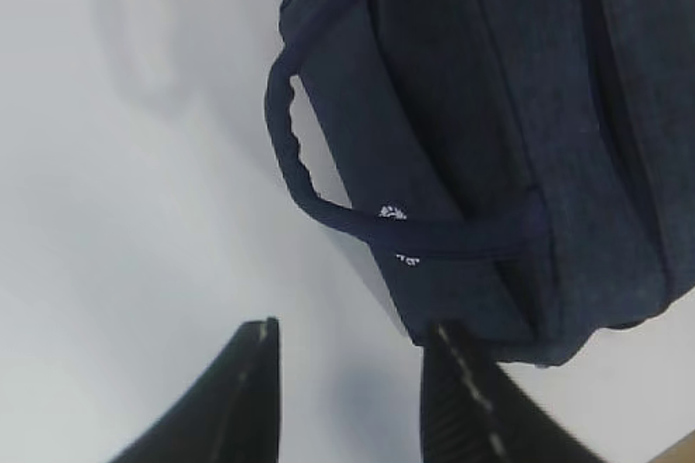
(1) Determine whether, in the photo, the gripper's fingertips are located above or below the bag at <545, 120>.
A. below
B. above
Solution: A
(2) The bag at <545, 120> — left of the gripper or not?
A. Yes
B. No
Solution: B
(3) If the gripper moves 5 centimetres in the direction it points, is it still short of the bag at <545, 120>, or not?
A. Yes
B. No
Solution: A
